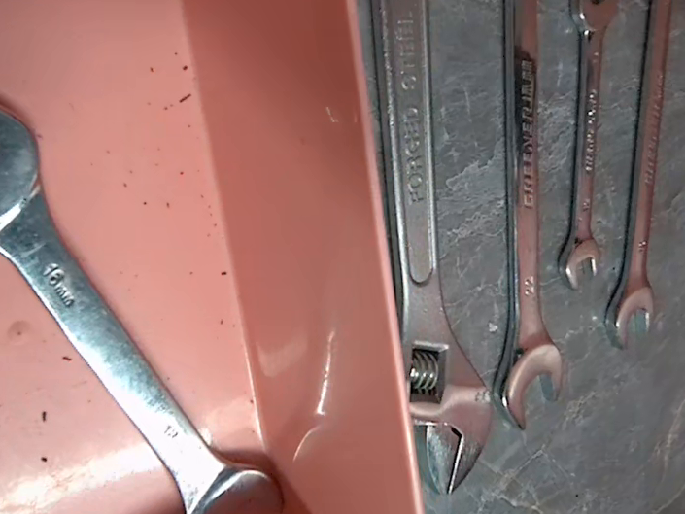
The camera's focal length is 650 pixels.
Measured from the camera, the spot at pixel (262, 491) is 0.249 meters away.
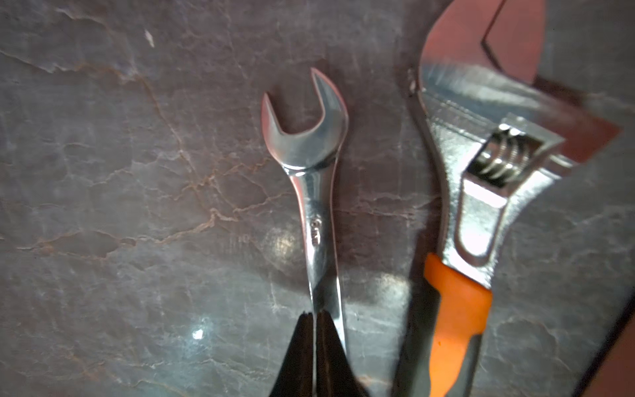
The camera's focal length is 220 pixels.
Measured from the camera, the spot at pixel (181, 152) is 0.102 meters away.
